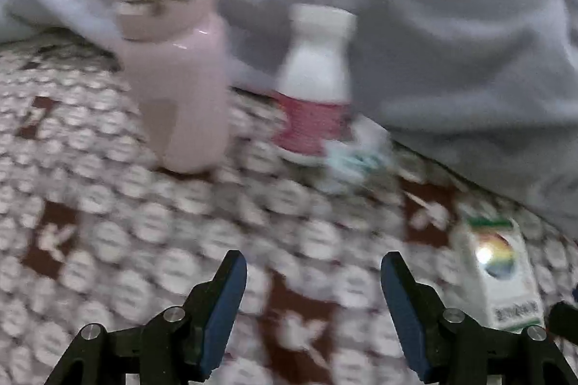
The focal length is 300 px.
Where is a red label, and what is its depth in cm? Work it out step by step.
Pixel: (310, 122)
Edge pixels: (285, 123), (341, 132)
Apparent span = sqrt((341 - 285)^2 + (132 - 123)^2) = 57 px
Real span: about 4.0 cm
Distance from the camera = focal length * real span / apparent span = 300 * 4.0 / 57 = 21.1 cm
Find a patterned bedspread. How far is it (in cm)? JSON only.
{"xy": [134, 258], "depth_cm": 16.2}
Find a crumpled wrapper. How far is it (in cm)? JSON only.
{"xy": [356, 159], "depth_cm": 20.0}
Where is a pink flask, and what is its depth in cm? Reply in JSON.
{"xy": [177, 65], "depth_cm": 14.2}
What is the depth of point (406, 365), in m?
0.151
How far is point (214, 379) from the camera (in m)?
0.132
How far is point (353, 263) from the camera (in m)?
0.191
